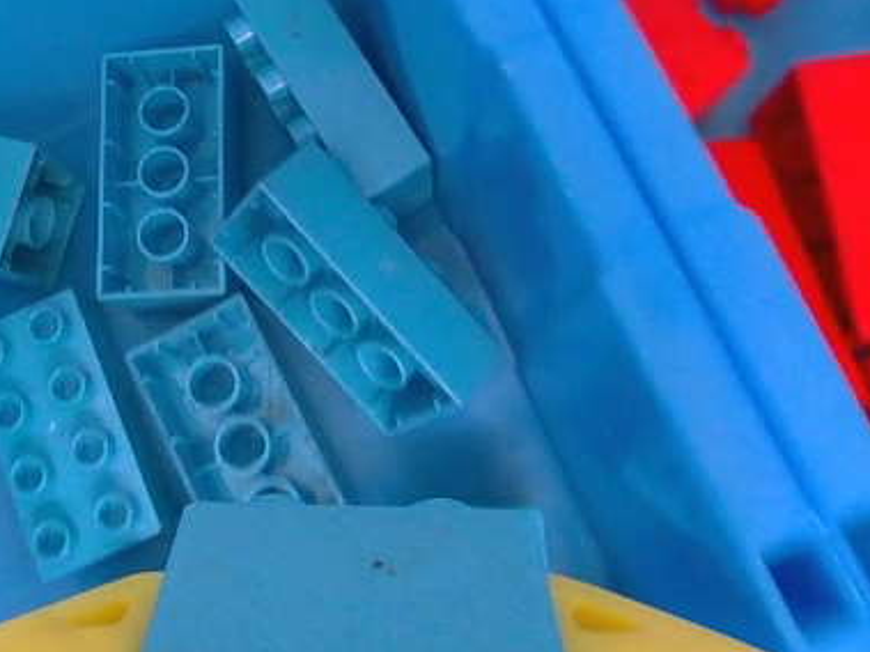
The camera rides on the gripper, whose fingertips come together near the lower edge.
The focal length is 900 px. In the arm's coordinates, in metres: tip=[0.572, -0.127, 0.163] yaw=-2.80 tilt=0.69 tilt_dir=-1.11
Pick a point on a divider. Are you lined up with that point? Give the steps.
Divider: at (577, 198)
Spot straight below the gripper: (366, 605)
Offset right in the picture: about 0.030 m
Offset up in the picture: about 0.053 m
Picture right, in the arm's axes = (cos(yaw), sin(yaw)) = (cos(-2.80), sin(-2.80)) = (-0.942, -0.335)
Picture up, in the arm's axes = (-sin(yaw), cos(yaw)) = (0.335, -0.942)
Move = offset right * picture right + offset up * picture up = 0.030 * (-0.942, -0.335) + 0.053 * (0.335, -0.942) = (-0.011, -0.060) m
Target = tip + move = (0.572, -0.127) + (-0.011, -0.060) = (0.561, -0.187) m
Length of the move = sqrt((-0.011)^2 + (-0.060)^2) = 0.061 m
Lined up (within 0.02 m)? 0.061 >= 0.02, so no
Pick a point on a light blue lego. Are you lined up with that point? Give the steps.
Light blue lego: at (354, 623)
Spot straight below the gripper: (366, 605)
Offset right in the picture: about 0.003 m
Offset up in the picture: about 0.004 m
Picture right, in the arm's axes = (cos(yaw), sin(yaw)) = (cos(-2.80), sin(-2.80)) = (-0.942, -0.335)
Picture up, in the arm's axes = (-sin(yaw), cos(yaw)) = (0.335, -0.942)
Move = offset right * picture right + offset up * picture up = 0.003 * (-0.942, -0.335) + 0.004 * (0.335, -0.942) = (-0.001, -0.005) m
Target = tip + move = (0.572, -0.127) + (-0.001, -0.005) = (0.571, -0.132) m
Length of the move = sqrt((-0.001)^2 + (-0.005)^2) = 0.005 m
Lined up (within 0.02 m)? 0.005 < 0.02, so yes
